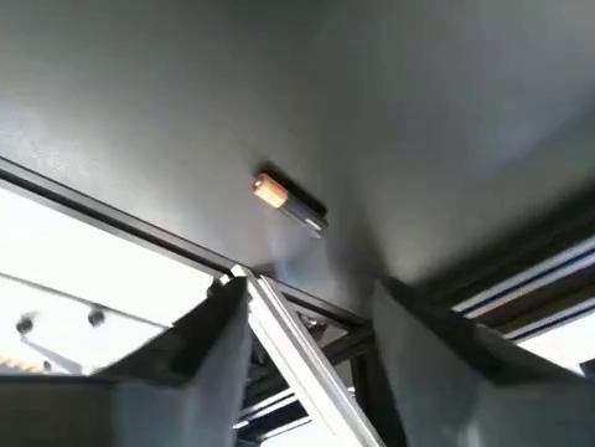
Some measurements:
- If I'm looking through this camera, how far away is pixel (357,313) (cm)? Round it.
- The depth is 27 cm.
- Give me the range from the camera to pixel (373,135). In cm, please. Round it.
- Pixel (373,135) sits about 17 cm away.
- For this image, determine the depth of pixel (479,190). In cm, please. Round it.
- About 19 cm.
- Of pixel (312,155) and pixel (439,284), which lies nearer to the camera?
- Pixel (312,155) is in front.
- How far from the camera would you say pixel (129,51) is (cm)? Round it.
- Close to 14 cm.
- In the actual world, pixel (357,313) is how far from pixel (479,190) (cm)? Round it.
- I'd say 12 cm.
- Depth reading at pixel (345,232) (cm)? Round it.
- 21 cm from the camera.
